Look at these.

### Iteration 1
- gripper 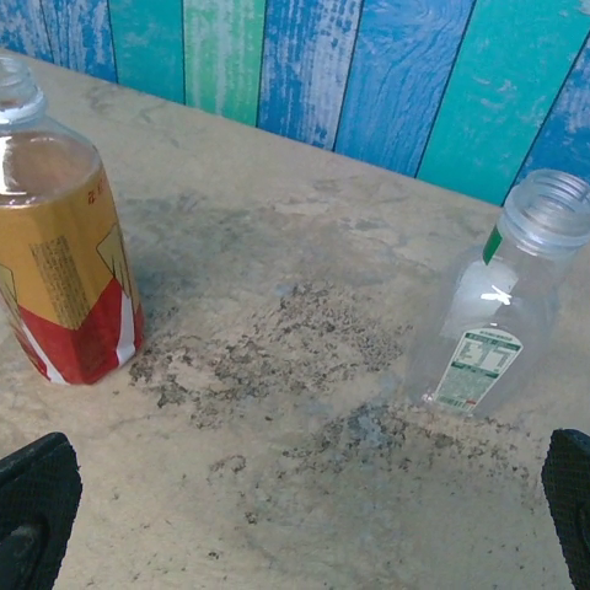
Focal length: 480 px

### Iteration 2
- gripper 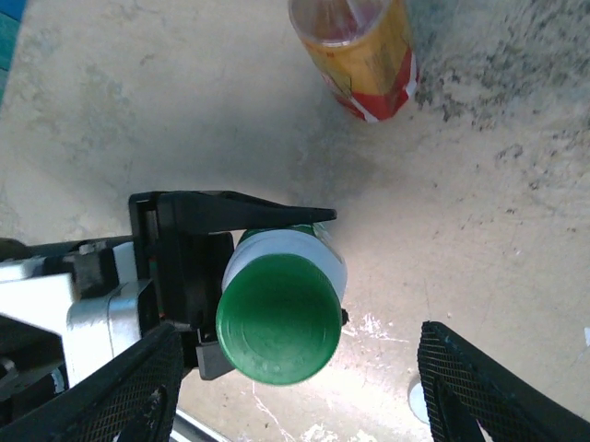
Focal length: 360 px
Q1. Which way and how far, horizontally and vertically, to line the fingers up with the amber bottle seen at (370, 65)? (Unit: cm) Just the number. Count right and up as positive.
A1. +4.4, +5.4


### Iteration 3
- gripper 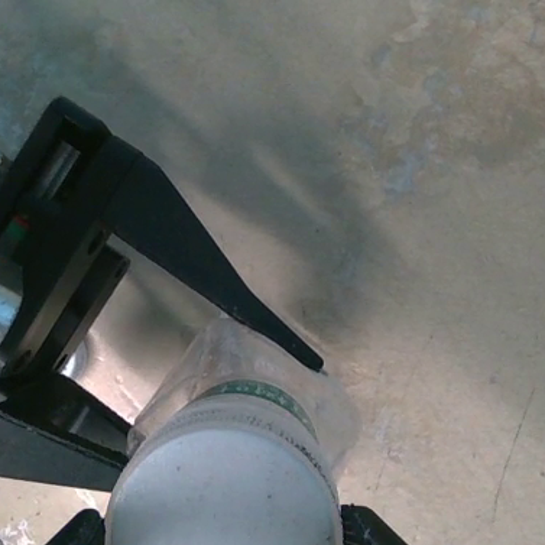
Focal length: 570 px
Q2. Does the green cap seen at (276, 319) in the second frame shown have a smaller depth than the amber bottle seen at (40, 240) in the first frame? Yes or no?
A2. yes

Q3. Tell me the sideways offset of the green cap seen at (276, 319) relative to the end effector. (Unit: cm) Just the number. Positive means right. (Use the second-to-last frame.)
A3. -0.8

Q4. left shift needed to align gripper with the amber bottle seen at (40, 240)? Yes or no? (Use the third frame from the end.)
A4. yes

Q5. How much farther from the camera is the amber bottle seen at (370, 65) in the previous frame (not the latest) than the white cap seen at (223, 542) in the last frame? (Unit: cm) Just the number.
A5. 14.2

